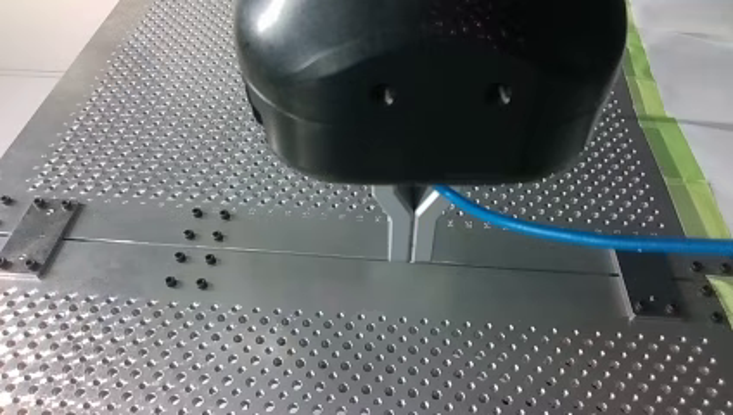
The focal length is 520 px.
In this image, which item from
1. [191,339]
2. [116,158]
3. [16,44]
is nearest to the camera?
[191,339]

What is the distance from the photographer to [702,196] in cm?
60.9

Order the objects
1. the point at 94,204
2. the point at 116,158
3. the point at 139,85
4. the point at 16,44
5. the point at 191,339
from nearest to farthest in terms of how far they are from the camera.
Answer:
1. the point at 191,339
2. the point at 94,204
3. the point at 116,158
4. the point at 139,85
5. the point at 16,44

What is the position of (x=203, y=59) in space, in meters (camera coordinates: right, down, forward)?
(-0.246, -0.238, 0.765)

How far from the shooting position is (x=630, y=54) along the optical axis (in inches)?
31.45

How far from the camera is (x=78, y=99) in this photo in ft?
2.29

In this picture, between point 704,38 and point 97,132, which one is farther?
point 704,38

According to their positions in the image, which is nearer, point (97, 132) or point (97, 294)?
point (97, 294)

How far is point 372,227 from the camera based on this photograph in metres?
0.57

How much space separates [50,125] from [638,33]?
0.86 m

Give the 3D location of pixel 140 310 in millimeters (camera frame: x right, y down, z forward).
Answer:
(-218, 81, 496)

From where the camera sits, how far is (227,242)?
550mm

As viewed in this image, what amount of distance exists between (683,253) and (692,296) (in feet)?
0.18

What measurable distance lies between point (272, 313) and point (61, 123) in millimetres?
403

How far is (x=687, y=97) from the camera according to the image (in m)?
0.74

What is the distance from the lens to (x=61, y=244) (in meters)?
0.54

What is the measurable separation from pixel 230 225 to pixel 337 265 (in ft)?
0.42

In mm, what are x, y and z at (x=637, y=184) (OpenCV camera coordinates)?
(311, -47, 619)

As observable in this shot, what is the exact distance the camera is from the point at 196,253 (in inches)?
21.26

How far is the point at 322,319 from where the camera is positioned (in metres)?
0.49

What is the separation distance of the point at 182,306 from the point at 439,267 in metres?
0.25

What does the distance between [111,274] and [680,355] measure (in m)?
0.54
